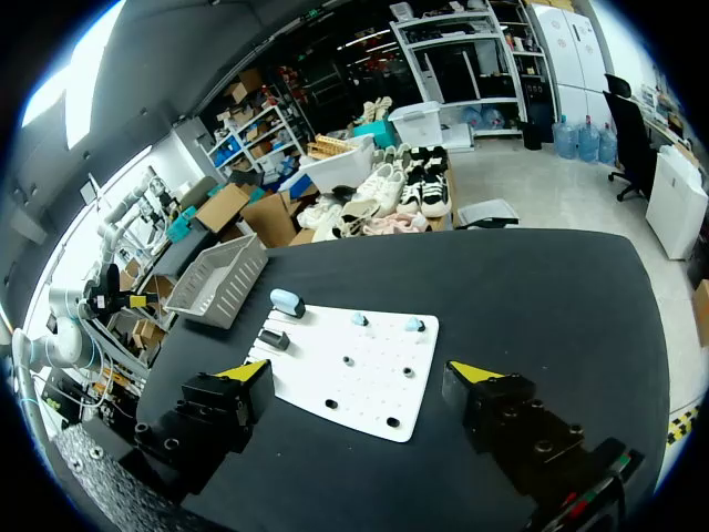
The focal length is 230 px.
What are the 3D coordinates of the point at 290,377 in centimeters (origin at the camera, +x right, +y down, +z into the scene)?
(-9.9, 14.3, 30.6)

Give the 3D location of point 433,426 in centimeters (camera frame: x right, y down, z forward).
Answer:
(7.9, 15.7, 20.4)

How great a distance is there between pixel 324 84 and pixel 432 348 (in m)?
4.170

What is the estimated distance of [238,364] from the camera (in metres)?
0.374

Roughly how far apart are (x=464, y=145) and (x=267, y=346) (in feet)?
4.423

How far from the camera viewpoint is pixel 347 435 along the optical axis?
23.1cm

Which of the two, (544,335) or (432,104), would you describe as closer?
(544,335)

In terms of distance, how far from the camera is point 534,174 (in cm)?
154.5

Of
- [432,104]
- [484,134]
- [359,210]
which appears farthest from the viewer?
[484,134]

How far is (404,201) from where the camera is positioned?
854 millimetres

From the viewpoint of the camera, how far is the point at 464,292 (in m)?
0.297

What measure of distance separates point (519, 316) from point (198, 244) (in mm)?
1517

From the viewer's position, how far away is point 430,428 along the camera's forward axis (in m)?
0.204

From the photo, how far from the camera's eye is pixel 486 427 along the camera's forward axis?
54 millimetres

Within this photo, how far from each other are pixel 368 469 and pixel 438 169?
1.025 metres

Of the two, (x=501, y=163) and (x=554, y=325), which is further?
(x=501, y=163)

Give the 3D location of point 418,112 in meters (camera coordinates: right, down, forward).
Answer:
(0.322, -0.908, 1.016)

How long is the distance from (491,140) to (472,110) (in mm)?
461

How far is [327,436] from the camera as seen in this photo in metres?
0.237

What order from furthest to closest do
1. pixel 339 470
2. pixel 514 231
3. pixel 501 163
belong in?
pixel 501 163 > pixel 514 231 > pixel 339 470

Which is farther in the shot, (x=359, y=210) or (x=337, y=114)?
(x=337, y=114)

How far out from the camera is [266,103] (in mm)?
2525

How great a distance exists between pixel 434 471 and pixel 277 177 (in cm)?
378.8
